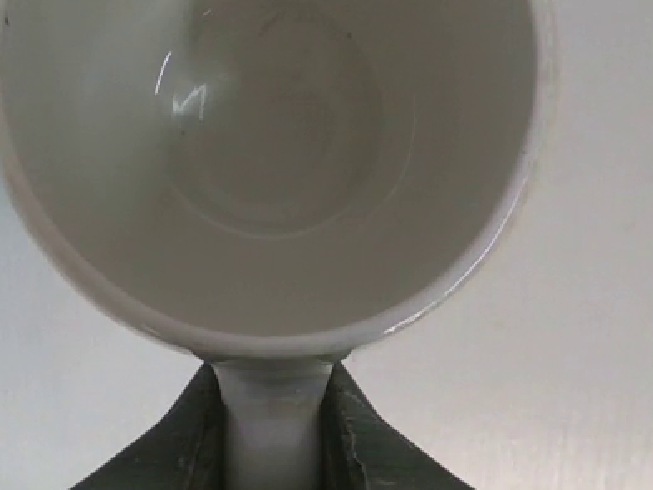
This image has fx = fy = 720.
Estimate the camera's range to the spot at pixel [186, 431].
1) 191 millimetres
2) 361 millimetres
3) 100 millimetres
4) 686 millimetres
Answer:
3
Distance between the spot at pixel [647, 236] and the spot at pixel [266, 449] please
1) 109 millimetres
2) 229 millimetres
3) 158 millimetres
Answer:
3
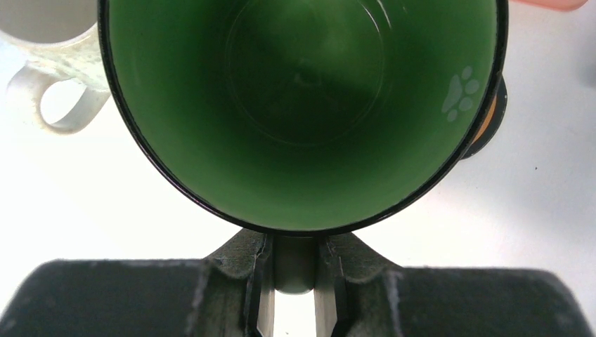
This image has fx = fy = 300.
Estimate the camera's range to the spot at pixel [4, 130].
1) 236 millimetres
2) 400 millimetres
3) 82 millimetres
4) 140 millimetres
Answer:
1
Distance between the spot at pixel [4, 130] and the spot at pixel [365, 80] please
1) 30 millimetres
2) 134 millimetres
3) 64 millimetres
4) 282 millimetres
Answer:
4
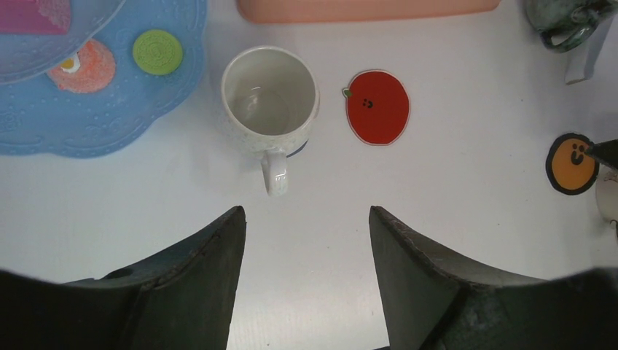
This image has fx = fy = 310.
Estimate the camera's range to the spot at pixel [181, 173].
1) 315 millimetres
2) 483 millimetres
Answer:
1
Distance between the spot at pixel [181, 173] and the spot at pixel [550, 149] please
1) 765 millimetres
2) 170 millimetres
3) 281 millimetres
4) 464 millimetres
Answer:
4
